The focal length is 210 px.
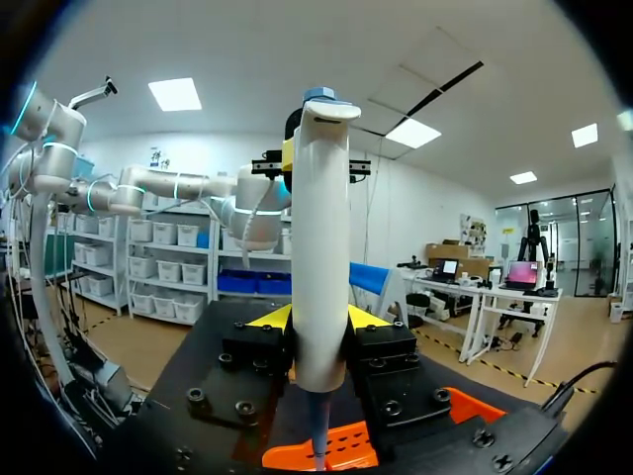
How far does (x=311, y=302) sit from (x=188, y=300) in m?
2.504

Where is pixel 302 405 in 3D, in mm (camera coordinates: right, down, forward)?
(-36, 339, 304)

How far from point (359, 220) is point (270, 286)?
64.27 inches

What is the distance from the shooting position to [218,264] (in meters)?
2.050

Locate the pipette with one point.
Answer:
(318, 219)

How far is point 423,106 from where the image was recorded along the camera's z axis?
1784mm

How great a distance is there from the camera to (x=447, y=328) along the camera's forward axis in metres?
2.075

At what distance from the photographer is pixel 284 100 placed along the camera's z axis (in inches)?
77.73

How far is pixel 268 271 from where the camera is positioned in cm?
263.1

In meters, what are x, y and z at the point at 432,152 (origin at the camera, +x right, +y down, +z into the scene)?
(1.807, -1.277, 2.854)

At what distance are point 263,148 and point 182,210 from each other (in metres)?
1.413

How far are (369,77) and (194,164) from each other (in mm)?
2444

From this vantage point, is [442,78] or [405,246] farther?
[405,246]

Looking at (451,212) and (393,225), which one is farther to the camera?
(451,212)

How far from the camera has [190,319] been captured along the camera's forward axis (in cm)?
181.3

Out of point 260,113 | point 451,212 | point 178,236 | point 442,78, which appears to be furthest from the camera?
point 451,212

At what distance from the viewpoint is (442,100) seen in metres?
1.617

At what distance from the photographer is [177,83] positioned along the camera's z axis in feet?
4.470
